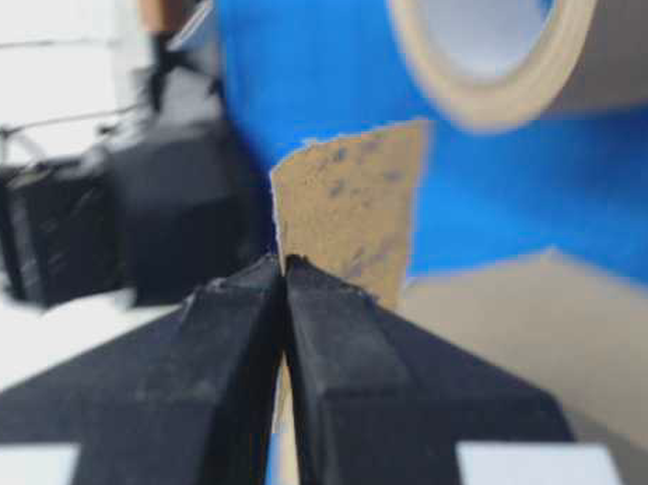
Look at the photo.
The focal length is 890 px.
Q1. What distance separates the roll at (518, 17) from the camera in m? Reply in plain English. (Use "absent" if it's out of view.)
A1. 0.255 metres.

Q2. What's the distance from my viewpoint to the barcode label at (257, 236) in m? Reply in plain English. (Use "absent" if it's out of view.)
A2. absent

